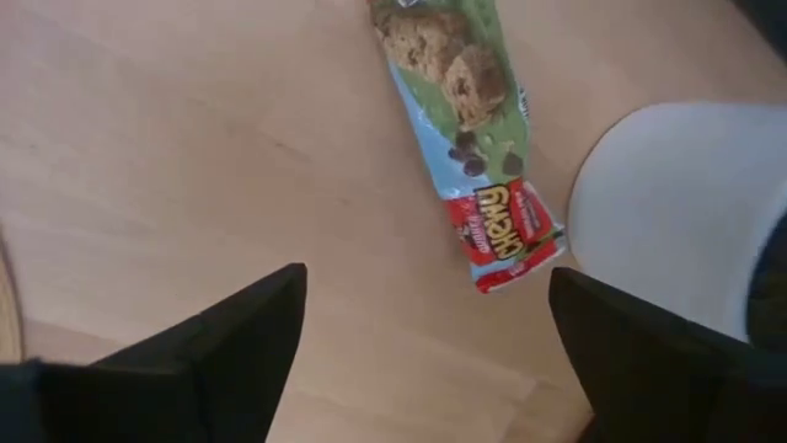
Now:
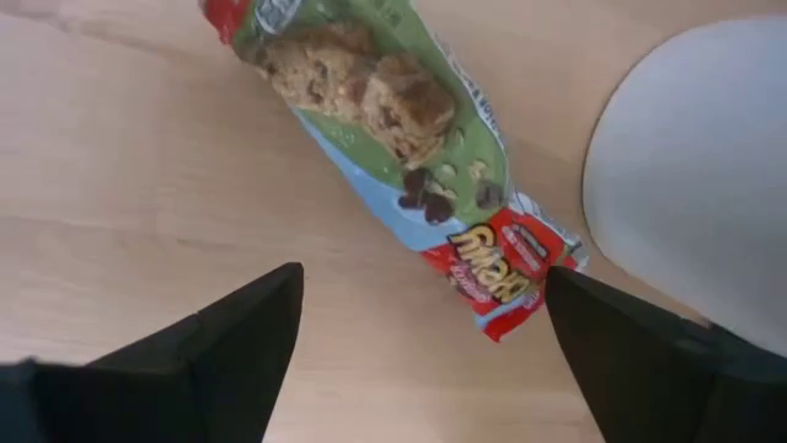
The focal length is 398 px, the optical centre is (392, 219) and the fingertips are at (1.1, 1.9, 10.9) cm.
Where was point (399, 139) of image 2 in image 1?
[463, 105]
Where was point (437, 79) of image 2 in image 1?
[500, 69]
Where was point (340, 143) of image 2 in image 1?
[418, 97]
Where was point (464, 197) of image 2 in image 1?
[494, 162]
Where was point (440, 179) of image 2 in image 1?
[481, 144]
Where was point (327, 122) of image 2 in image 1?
[415, 79]
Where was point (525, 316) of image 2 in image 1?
[510, 278]
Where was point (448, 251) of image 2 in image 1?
[470, 202]
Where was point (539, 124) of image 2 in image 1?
[551, 137]
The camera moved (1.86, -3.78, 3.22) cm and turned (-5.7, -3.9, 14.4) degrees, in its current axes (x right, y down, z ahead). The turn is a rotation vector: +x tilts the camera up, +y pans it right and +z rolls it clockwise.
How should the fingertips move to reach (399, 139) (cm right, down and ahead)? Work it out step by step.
Match in image 1: (463, 105)
Lens distortion: small
Corrected for the turn = (463, 105) rotated by (5.7, 3.9, -14.4) degrees = (457, 41)
Parallax in y = 41 - 139 = -98 px
Pixels from centre = 41 - 219 = -178 px
Depth = (focal length * move down - pixels from centre * move ahead) / parallax = (398 * (-3.78) - (-178) * 3.22) / (-98) = (-1504.44 - (-573.16)) / (-98) = -931.28 / (-98) = 9.5 cm
Right of the camera = (x - centre x) * depth / focal length = (399 - 392) * 9.5 / 398 = 0.2 cm
Down from the camera = (y - centre y) * depth / focal length = (139 - 219) * 9.5 / 398 = -1.9 cm
Offset = (right, down, depth) - fingertips = (0.2, -1.9, 9.5) - (1.1, 1.9, 10.9) = (-0.9, -3.8, -1.4) cm
Between the fingers? no
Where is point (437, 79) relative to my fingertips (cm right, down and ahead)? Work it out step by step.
Match in image 1: (500, 69)
Lens distortion: small
Corrected for the turn = (500, 69) rotated by (5.7, 3.9, -14.4) degrees = (486, -9)
Parallax in y = -9 - 79 = -88 px
Pixels from centre = -9 - 219 = -228 px
Depth = (focal length * move down - pixels from centre * move ahead) / parallax = (398 * (-3.78) - (-228) * 3.22) / (-88) = (-1504.44 - (-734.16)) / (-88) = -770.28 / (-88) = 8.8 cm
Right of the camera = (x - centre x) * depth / focal length = (437 - 392) * 8.8 / 398 = 1.0 cm
Down from the camera = (y - centre y) * depth / focal length = (79 - 219) * 8.8 / 398 = -3.1 cm
Offset = (right, down, depth) - fingertips = (1.0, -3.1, 8.8) - (1.1, 1.9, 10.9) = (-0.1, -5.0, -2.1) cm
Between the fingers? no
